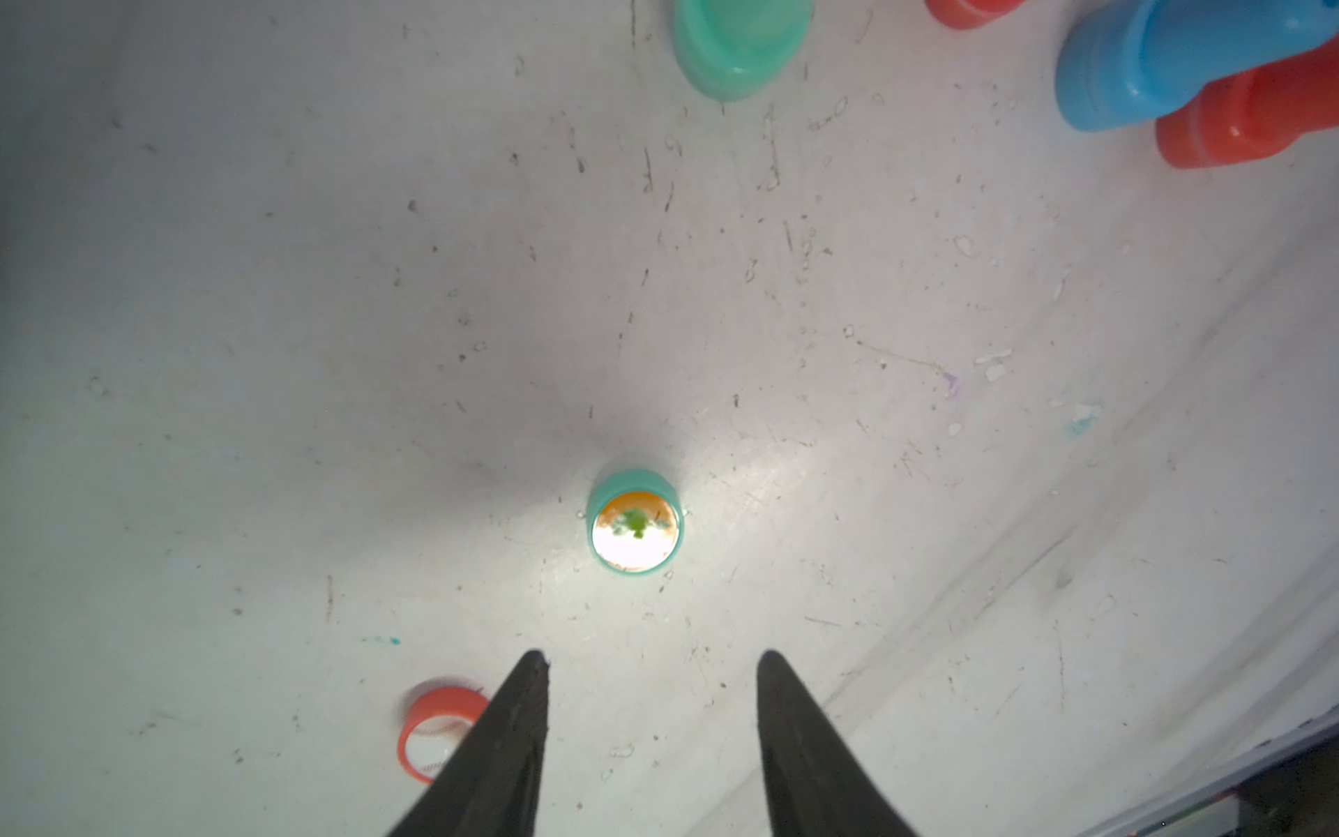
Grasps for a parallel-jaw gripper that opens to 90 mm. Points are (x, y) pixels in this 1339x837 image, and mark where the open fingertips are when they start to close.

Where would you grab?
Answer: [[587, 591], [682, 447]]

